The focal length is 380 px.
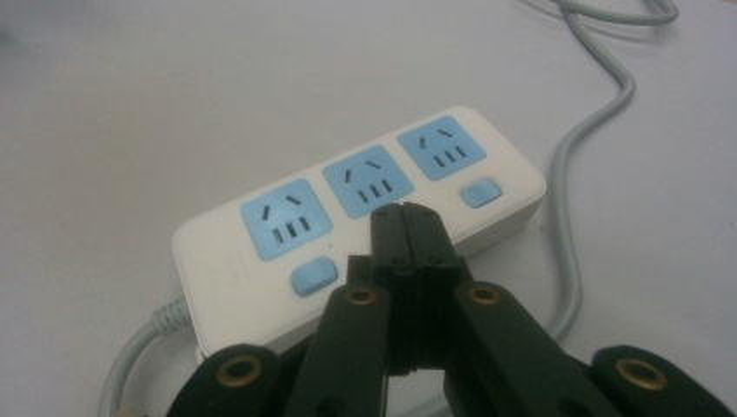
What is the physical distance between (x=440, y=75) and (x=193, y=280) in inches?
8.03

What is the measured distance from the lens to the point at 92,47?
0.290 meters

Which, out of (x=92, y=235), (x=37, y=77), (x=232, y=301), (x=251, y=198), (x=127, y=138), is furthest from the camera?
(x=37, y=77)

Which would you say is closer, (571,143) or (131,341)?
(131,341)

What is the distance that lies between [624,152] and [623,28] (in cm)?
13.1

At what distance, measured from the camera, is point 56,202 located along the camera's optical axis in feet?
0.702

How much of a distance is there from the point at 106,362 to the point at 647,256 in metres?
0.260

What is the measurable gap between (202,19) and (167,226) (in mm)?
195

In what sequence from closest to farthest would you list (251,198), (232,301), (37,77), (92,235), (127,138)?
(232,301) → (251,198) → (92,235) → (127,138) → (37,77)

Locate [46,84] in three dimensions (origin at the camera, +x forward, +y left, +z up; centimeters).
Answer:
(26.9, 23.1, 8.9)

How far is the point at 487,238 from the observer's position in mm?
177

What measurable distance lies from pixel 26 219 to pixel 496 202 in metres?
0.250

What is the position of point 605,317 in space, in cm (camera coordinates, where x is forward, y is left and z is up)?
(17.1, -10.8, -5.0)

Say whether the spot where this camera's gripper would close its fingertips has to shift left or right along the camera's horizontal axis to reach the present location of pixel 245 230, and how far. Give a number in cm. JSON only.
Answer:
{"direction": "left", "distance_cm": 6.3}

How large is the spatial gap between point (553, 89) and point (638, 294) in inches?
5.62

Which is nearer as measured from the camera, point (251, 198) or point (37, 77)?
point (251, 198)

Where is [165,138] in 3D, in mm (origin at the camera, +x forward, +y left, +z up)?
(239, 128, 45)

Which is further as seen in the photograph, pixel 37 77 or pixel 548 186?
pixel 37 77

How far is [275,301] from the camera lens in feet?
0.489

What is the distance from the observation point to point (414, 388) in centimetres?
15.8

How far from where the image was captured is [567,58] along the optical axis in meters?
0.270

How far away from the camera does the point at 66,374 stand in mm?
164

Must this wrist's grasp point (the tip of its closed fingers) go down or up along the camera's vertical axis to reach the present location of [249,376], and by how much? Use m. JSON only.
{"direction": "down", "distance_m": 0.019}

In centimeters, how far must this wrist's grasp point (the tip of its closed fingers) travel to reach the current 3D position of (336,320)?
5.1

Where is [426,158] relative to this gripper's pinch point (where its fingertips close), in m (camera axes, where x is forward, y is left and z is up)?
(0.073, -0.020, 0.031)

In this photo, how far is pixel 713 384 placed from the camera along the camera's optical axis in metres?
0.156

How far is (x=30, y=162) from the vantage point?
23.0 cm
